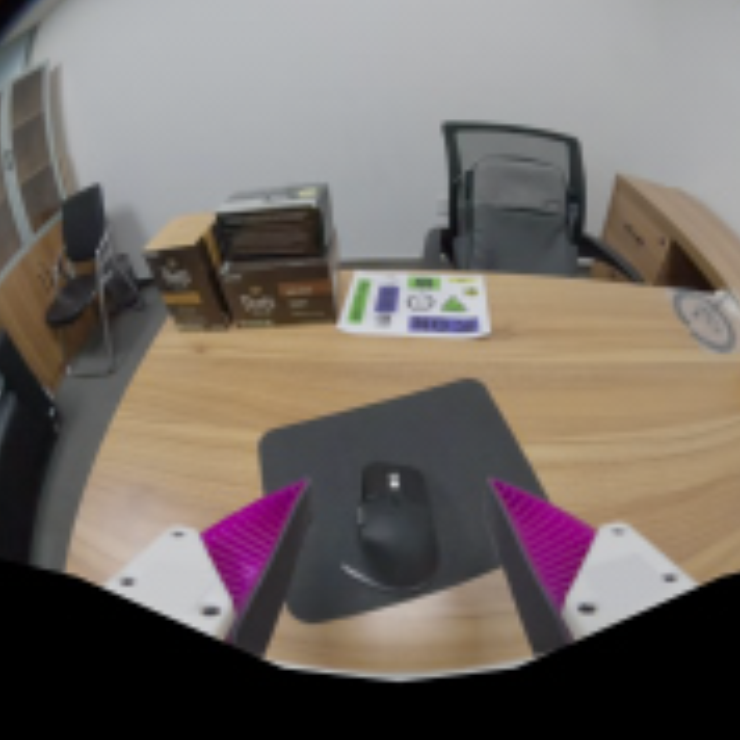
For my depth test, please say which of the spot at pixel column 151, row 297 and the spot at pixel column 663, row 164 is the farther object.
spot at pixel column 151, row 297
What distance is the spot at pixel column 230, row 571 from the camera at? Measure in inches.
3.6
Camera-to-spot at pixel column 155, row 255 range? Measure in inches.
15.7
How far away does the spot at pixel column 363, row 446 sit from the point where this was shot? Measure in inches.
14.3
